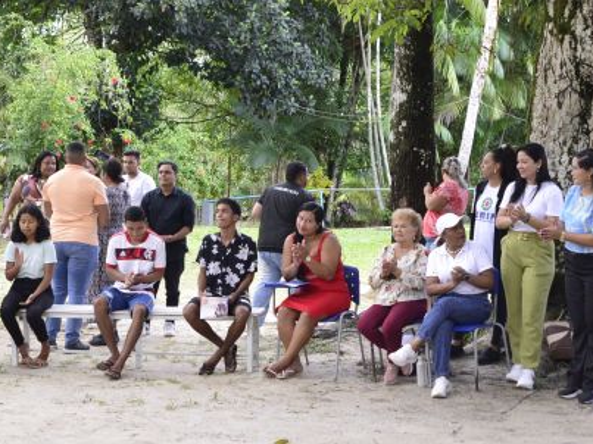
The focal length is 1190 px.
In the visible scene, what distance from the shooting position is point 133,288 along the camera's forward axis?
951 centimetres

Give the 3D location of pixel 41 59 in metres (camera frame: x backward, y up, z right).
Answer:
(-19.95, 2.72, -4.26)

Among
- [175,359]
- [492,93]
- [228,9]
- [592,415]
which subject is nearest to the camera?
[592,415]

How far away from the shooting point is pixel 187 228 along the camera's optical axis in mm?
10885

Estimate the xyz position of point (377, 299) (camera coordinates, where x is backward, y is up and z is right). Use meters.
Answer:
(-9.03, -0.58, 0.61)

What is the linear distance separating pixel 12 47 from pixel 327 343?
35.6 ft

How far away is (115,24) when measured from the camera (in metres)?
19.4

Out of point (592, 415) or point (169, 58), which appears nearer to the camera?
point (592, 415)

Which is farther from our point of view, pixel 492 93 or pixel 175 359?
pixel 492 93

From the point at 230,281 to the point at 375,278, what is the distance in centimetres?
119

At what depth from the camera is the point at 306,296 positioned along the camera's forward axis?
9.20 meters

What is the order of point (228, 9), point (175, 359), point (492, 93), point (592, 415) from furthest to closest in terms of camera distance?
point (492, 93) → point (228, 9) → point (175, 359) → point (592, 415)

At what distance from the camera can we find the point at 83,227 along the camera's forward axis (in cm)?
1031

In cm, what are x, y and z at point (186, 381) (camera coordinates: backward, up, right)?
(-896, -121, -83)

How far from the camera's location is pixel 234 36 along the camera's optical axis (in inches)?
787

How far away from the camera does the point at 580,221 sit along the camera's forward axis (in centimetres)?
802

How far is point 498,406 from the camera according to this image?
799 cm

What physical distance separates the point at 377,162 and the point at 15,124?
1549 cm

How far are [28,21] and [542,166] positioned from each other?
13124mm

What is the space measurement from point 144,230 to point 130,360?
4.01ft

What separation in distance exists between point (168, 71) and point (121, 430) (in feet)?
98.3

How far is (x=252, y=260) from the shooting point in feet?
30.9

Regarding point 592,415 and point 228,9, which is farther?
point 228,9
